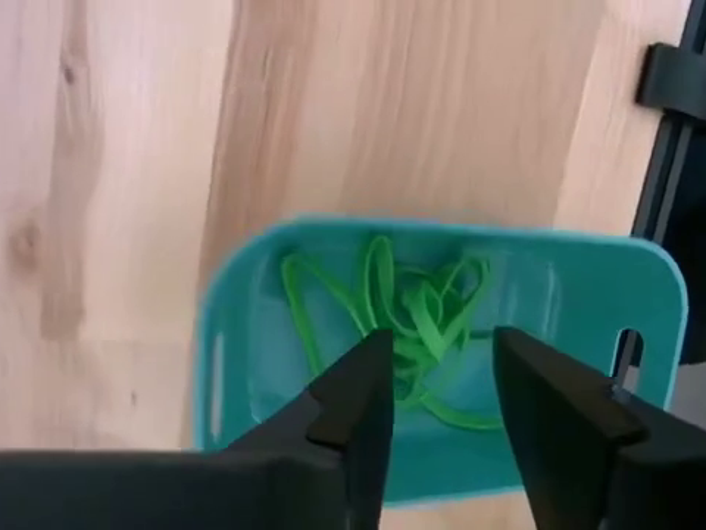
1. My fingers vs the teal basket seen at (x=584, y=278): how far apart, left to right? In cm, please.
7 centimeters to the right, approximately.
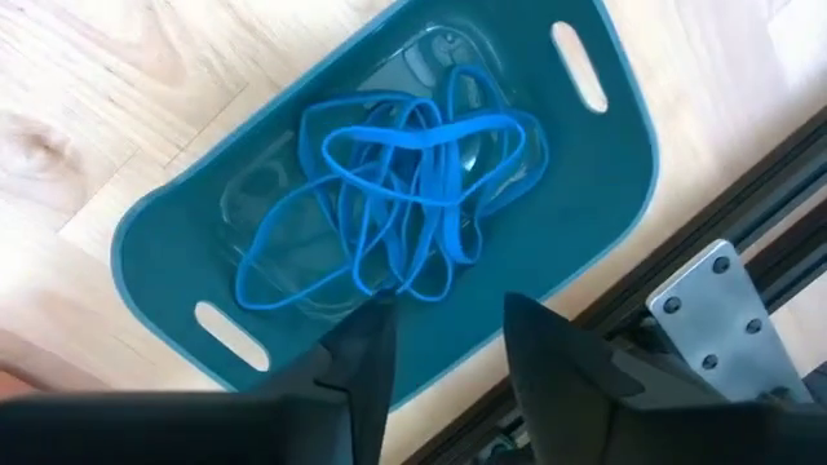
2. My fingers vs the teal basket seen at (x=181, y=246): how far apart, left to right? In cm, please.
9 centimeters to the left, approximately.
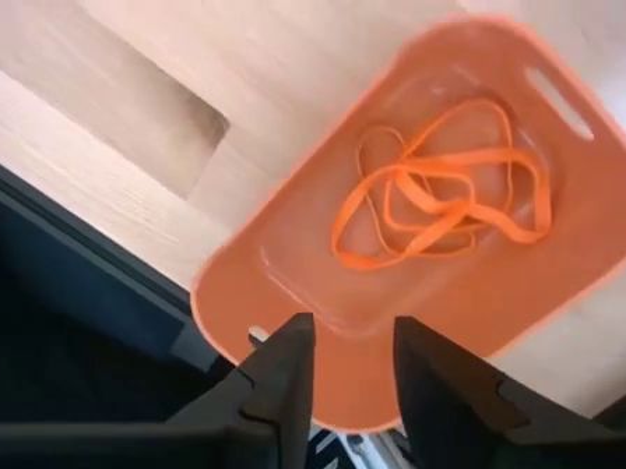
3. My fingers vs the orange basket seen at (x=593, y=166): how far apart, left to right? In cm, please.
9 centimeters to the right, approximately.
